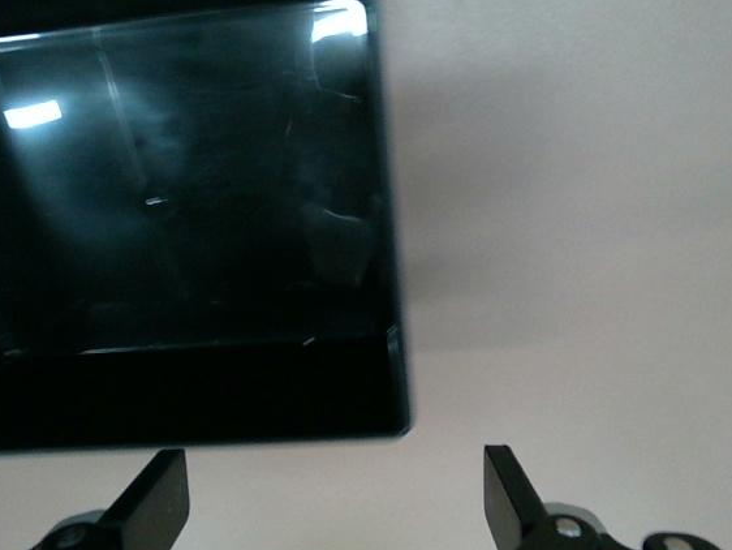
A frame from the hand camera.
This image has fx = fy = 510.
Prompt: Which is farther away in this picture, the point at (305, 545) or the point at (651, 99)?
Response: The point at (305, 545).

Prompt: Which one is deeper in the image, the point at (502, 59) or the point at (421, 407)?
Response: The point at (421, 407).

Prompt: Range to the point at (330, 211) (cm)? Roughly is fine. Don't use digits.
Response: Thirty-four centimetres.

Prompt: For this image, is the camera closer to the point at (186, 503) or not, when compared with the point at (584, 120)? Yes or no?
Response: Yes.

